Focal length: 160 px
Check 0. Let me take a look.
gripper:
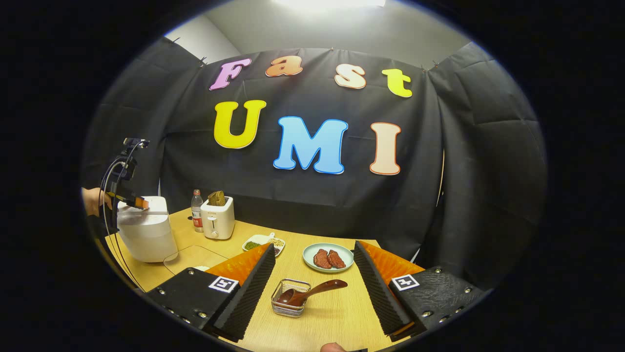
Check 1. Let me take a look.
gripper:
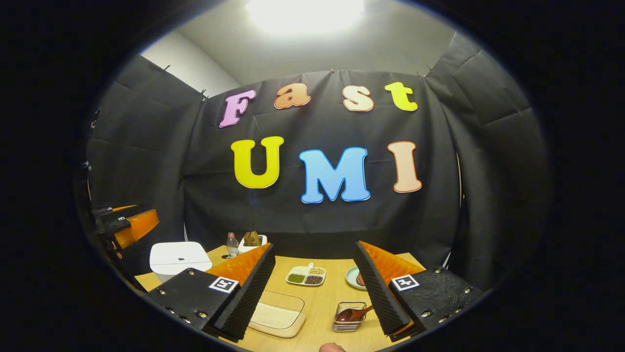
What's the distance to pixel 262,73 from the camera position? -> approximately 184.4 centimetres
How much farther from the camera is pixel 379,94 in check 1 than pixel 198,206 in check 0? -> 27.1 centimetres
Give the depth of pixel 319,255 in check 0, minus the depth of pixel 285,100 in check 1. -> -35.3 centimetres
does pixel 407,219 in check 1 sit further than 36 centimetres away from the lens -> yes
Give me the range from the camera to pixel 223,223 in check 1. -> approximately 81.4 centimetres
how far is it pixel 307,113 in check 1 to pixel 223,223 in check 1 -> approximately 89.6 centimetres
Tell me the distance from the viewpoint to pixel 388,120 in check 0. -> approximately 70.9 centimetres
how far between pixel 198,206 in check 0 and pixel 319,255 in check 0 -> approximately 55.3 centimetres
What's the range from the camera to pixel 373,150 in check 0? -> approximately 71.6 centimetres
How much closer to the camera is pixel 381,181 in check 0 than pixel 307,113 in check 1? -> 12.5 centimetres
